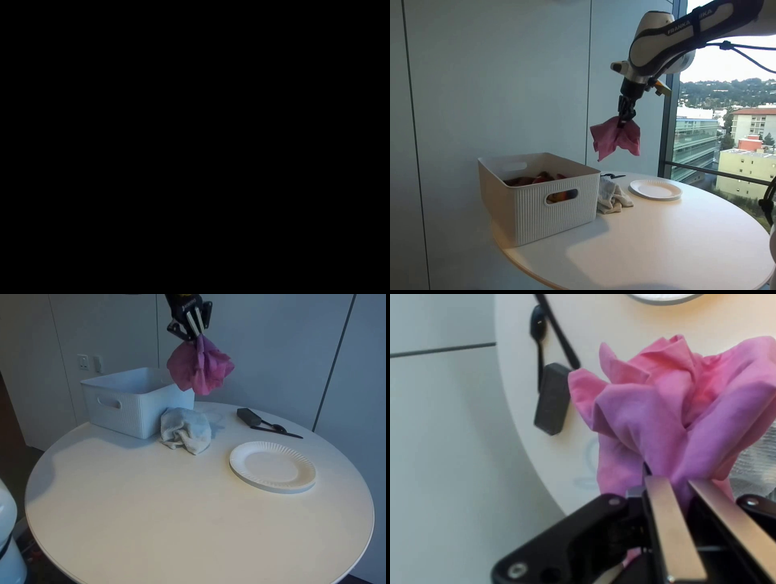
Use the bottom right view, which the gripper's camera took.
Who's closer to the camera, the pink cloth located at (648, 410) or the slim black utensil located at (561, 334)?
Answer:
pink cloth
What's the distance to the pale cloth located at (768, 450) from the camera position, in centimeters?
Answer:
33.0
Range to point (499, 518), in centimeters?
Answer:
79.7
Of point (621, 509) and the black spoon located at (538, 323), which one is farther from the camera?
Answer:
black spoon located at (538, 323)
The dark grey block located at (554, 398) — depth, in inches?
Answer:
21.4
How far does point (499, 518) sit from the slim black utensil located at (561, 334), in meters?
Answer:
0.510
